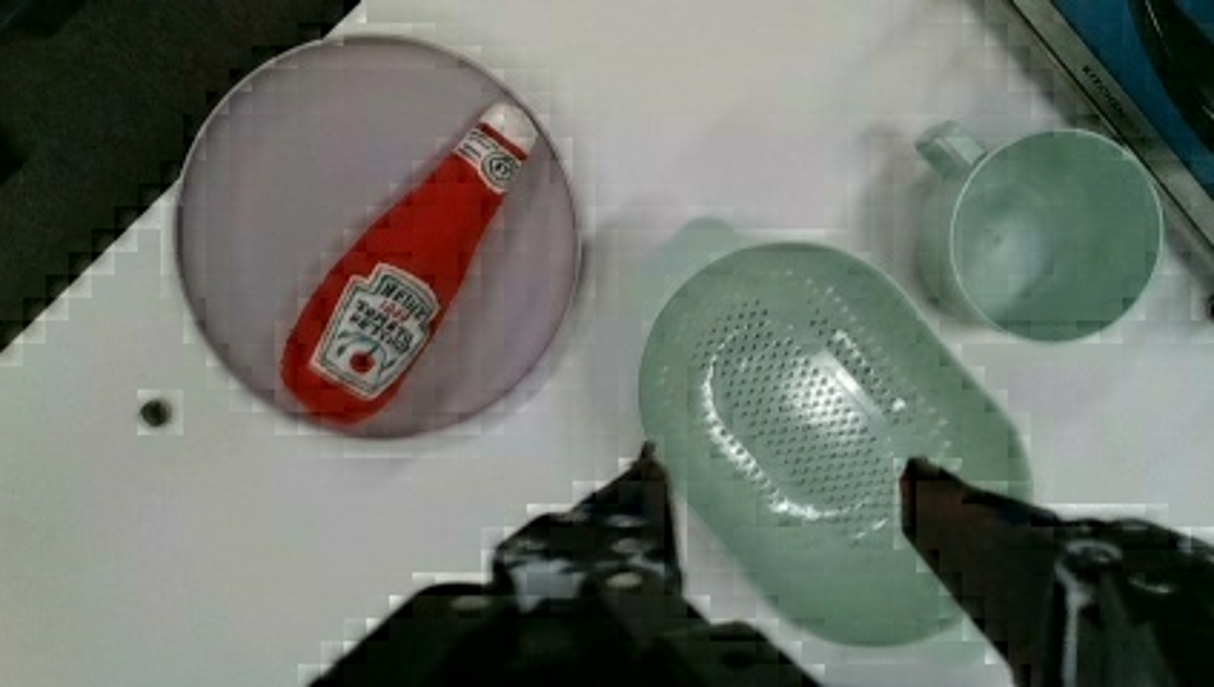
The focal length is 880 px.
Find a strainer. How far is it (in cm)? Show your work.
Pixel: (805, 387)
Endpoints: (705, 522), (929, 331)
Size in pixels = sqrt((929 - 705)^2 + (522 - 331)^2) = 294 px
Real size: about 18.2 cm
Depth = focal length * real size / size in pixels = 880 * 18.2 / 294 = 54.5 cm
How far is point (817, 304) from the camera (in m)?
0.555
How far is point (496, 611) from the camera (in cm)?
10.2
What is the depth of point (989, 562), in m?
0.149
